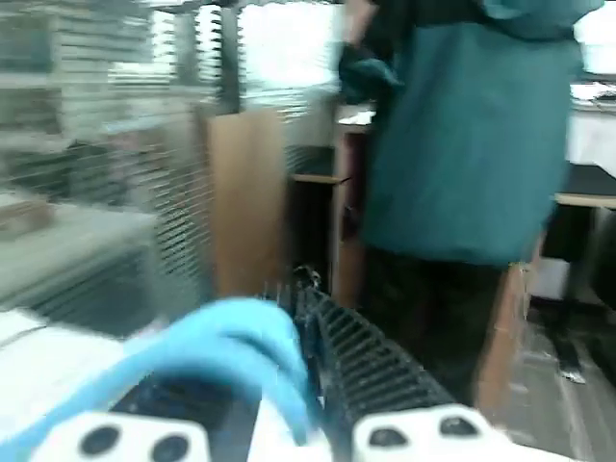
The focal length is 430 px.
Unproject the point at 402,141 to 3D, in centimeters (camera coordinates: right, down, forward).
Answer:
(18.7, -19.8, 95.1)

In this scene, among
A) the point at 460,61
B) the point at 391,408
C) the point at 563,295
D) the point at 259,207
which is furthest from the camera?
the point at 563,295

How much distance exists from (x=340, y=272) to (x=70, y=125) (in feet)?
2.869

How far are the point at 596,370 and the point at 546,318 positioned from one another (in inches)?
14.65

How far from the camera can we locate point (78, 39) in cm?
81.4

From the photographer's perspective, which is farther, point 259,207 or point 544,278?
point 544,278

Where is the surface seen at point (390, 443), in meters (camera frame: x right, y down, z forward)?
(0.013, 0.037, 0.077)

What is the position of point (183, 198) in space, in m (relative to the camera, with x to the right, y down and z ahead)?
(-0.349, -0.085, 1.131)

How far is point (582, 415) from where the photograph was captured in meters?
1.580

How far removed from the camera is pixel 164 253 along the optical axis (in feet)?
3.563

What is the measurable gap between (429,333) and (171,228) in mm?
712

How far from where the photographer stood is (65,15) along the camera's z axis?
78.6 centimetres

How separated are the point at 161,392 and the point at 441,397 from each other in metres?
0.057

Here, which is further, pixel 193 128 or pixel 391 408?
pixel 193 128

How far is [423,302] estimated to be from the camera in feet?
3.573

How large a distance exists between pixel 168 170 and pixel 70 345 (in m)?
0.563

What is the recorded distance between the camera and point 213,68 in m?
1.176

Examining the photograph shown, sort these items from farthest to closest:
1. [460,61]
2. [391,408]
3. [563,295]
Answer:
[563,295] > [460,61] > [391,408]

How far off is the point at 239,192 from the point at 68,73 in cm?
60.1

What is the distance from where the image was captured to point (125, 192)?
964 mm

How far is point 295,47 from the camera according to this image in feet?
5.192

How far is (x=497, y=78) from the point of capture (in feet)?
2.738
